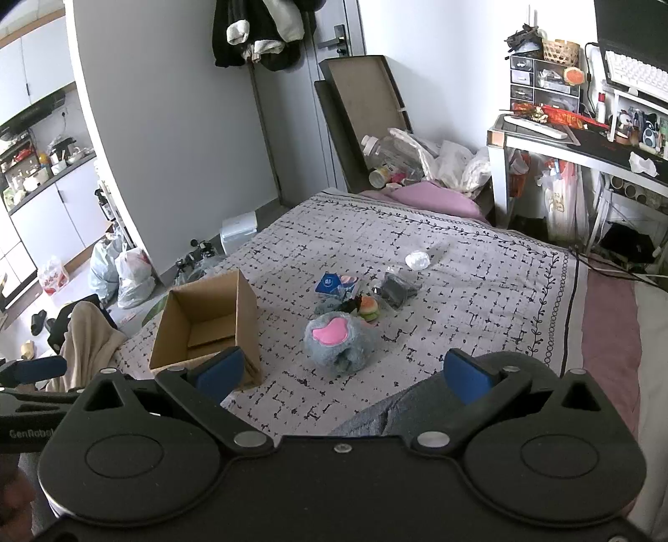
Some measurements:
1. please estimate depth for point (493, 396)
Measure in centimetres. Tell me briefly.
Point (493, 396) appears at a camera distance of 6.9 cm.
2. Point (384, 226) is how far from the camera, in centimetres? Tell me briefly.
Point (384, 226) has a depth from the camera of 72.4 cm.
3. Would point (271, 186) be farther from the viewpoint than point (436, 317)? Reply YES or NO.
YES.
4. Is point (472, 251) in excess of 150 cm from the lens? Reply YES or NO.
NO.
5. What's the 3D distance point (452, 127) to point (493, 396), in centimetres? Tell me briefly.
Measured point to point, point (452, 127) and point (493, 396) are 118.6 cm apart.
